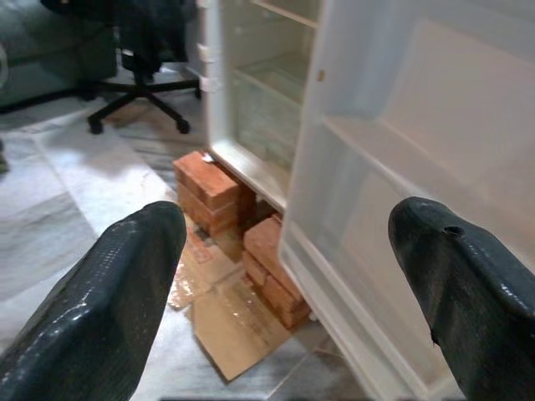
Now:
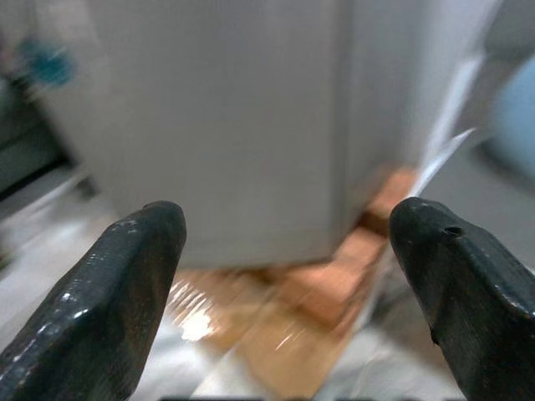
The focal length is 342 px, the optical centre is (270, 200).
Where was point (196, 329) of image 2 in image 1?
hidden
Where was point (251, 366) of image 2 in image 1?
[195, 333]
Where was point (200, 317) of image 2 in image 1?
hidden
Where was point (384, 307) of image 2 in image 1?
hidden
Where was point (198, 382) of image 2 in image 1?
hidden
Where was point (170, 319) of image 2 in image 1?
hidden
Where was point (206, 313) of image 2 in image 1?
hidden
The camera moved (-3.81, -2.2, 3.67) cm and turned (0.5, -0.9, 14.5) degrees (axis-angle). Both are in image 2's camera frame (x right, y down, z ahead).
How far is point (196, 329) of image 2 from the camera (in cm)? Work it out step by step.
In image 1: hidden, so can't triangulate
Depth by eye ≈ 88.0 cm
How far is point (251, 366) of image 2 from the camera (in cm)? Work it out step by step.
In image 1: (195, 333)
Lens distortion: small
Corrected for the turn = (195, 333) rotated by (-0.5, 0.9, -14.5) degrees = (236, 350)
Shift in y = 350 - 366 = -16 px
Pixels from centre = 350 - 200 = 150 px
Depth = (focal length · move down - pixels from centre · move ahead) / shift = (342 · (-2.2) - 150 · 3.67) / (-16) = (-752.4 - 550.5) / (-16) = -1302.9 / (-16) = 81.4 cm
